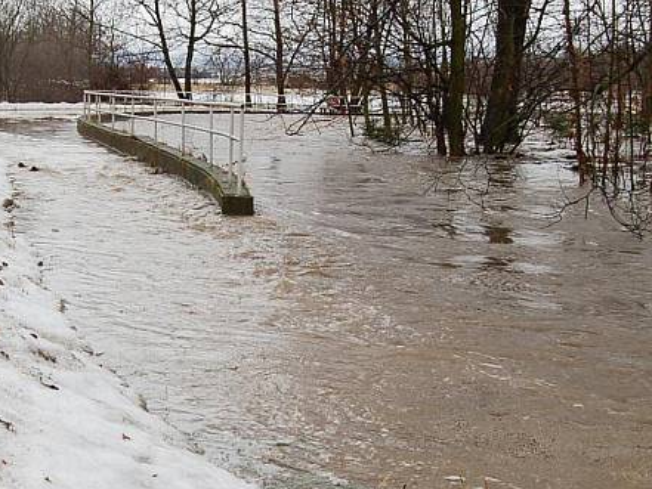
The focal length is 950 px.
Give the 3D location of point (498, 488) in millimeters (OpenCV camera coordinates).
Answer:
(755, 1073, 4260)

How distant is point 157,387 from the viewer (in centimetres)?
540

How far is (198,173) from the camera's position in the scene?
44.5ft

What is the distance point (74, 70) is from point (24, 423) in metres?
54.8

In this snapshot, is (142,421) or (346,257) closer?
(142,421)

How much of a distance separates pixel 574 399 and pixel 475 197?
9360 mm

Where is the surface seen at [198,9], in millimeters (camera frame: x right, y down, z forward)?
(-6565, -12111, 49131)

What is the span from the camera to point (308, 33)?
8383 millimetres

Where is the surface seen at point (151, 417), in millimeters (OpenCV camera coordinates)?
(-892, 886, 4804)

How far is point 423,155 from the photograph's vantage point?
70.1ft

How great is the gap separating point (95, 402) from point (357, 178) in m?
12.8

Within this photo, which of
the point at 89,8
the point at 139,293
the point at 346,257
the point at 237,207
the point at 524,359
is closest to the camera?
the point at 524,359

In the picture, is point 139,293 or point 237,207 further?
point 237,207

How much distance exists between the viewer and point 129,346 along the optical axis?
6126 millimetres

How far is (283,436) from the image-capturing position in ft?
15.7

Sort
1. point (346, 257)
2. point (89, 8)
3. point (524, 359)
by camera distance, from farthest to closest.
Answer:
point (89, 8)
point (346, 257)
point (524, 359)

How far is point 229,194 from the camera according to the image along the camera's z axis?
1163cm

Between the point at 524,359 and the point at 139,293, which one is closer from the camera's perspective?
the point at 524,359

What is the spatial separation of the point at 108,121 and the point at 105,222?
15503mm

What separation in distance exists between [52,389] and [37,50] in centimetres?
5527

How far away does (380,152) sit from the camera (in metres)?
22.5

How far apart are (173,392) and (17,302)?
1.51 meters

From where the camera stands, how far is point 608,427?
16.6ft
